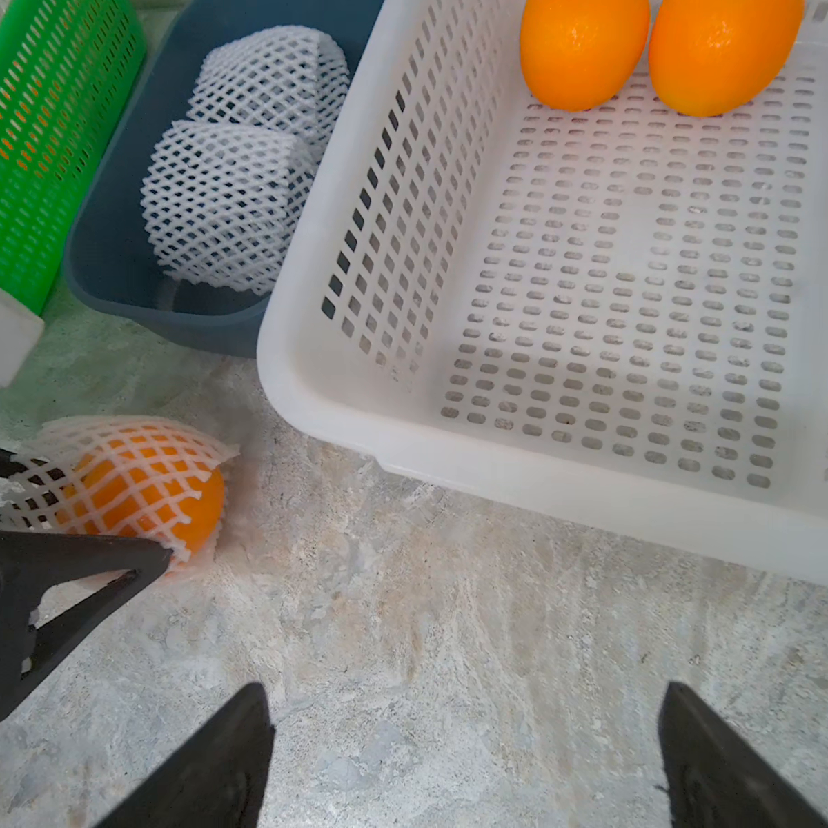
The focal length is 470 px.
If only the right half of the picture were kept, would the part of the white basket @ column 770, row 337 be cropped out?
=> no
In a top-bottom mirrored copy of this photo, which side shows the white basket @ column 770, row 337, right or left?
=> right
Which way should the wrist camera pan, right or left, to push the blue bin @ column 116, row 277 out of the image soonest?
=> right
